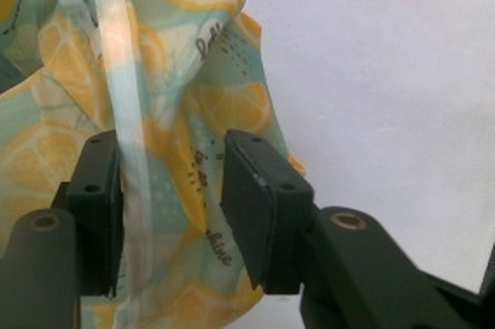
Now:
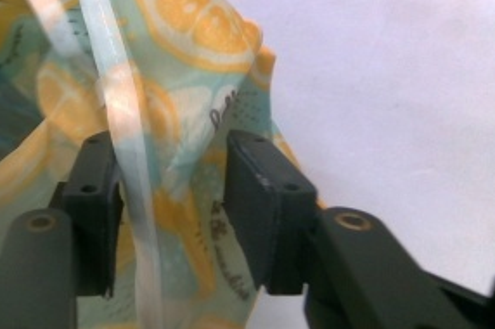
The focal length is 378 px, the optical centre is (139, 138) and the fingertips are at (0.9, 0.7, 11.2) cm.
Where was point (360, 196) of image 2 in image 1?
[331, 154]
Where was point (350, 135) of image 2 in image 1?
[320, 100]
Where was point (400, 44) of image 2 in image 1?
[364, 15]
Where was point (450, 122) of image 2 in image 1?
[410, 84]
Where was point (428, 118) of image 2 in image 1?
[390, 82]
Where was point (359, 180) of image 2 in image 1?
[328, 140]
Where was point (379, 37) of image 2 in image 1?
[345, 9]
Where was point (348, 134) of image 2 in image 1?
[319, 99]
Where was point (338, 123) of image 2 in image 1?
[309, 90]
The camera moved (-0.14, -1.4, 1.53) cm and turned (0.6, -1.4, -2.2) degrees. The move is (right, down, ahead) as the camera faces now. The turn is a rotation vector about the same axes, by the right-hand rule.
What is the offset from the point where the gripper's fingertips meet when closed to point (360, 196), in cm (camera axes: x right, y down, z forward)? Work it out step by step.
In image 1: (331, 154)
Lens distortion: small
Corrected for the turn = (331, 154) rotated by (-0.6, 1.4, 2.2) degrees = (342, 166)
Parallax in y = 166 - 196 = -30 px
Pixels from centre = 166 - 138 = 28 px
Depth = (focal length * move down - pixels from centre * move ahead) / parallax = (378 * (-1.4) - 28 * 1.53) / (-30) = (-529.2 - 42.84) / (-30) = -572.04 / (-30) = 19.1 cm
Right of the camera ~ 11.3 cm
Down from the camera ~ 3.0 cm
From the fingertips = (right, down, depth) - fingertips = (11.3, 3.0, 19.1) - (0.9, 0.7, 11.2) = (10.4, 2.3, 7.9) cm
Between the fingers? no
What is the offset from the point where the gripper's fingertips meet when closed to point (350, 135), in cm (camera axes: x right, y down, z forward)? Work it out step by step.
In image 1: (320, 100)
Lens distortion: small
Corrected for the turn = (320, 100) rotated by (-0.6, 1.4, 2.2) degrees = (333, 111)
Parallax in y = 111 - 135 = -24 px
Pixels from centre = 111 - 138 = -27 px
Depth = (focal length * move down - pixels from centre * move ahead) / parallax = (378 * (-1.4) - (-27) * 1.53) / (-24) = (-529.2 - (-41.31)) / (-24) = -487.89 / (-24) = 20.3 cm
Right of the camera = (x - centre x) * depth / focal length = (350 - 139) * 20.3 / 378 = 11.3 cm
Down from the camera = (y - centre y) * depth / focal length = (135 - 138) * 20.3 / 378 = -0.2 cm
From the fingertips = (right, down, depth) - fingertips = (11.3, -0.2, 20.3) - (0.9, 0.7, 11.2) = (10.4, -0.9, 9.1) cm
Between the fingers? no
